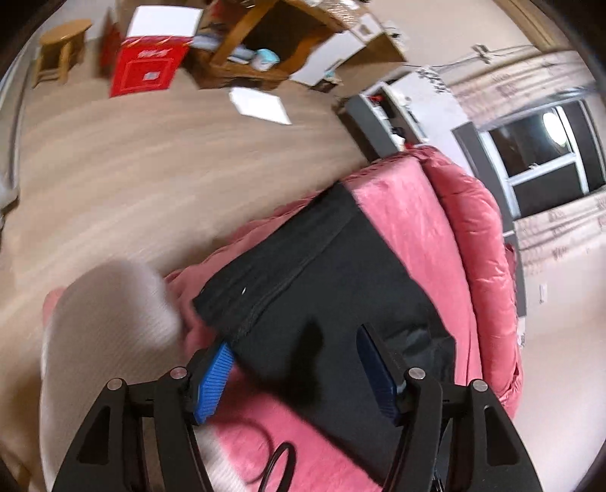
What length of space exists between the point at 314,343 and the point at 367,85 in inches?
84.63

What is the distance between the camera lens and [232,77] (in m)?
0.723

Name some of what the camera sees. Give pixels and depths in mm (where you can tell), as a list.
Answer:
- red box (148, 72)
- stool (61, 49)
- pants (322, 288): 157 mm
- cable (277, 466)

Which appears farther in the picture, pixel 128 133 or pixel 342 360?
pixel 128 133

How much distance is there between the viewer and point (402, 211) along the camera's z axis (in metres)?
0.377

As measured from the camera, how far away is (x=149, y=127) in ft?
1.763

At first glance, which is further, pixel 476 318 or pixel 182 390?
pixel 476 318

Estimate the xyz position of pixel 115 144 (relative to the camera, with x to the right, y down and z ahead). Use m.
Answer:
(-0.532, -0.351, 0.454)

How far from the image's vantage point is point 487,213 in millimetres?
561

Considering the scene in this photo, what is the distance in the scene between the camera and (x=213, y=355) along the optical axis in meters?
0.087

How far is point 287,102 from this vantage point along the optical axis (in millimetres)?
1082

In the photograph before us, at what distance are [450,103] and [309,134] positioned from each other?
3.896ft

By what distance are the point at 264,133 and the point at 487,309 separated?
1142 millimetres

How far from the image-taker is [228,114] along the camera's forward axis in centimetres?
77.7

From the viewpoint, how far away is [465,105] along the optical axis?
3.584 feet

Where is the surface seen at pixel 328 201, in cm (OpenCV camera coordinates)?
(2.6, -5.3, 19.2)

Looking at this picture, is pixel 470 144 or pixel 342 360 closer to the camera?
pixel 342 360

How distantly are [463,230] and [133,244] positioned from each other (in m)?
0.967
